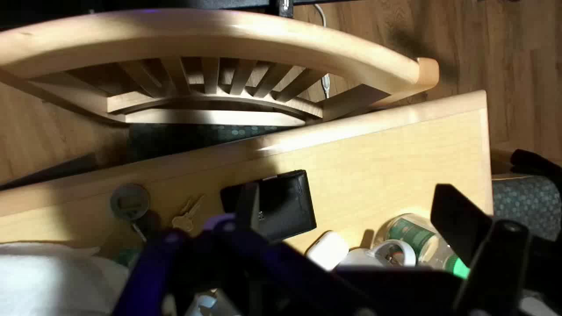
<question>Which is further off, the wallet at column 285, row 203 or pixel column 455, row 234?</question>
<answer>wallet at column 285, row 203</answer>
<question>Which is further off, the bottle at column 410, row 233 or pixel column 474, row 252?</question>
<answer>bottle at column 410, row 233</answer>
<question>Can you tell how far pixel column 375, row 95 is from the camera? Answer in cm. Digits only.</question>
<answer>42.6</answer>
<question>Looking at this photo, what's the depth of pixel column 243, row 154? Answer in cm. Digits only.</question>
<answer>42.4</answer>
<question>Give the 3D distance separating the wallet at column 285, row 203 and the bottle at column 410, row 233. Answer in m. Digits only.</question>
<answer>0.177</answer>
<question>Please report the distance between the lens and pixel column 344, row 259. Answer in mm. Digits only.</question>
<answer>466</answer>
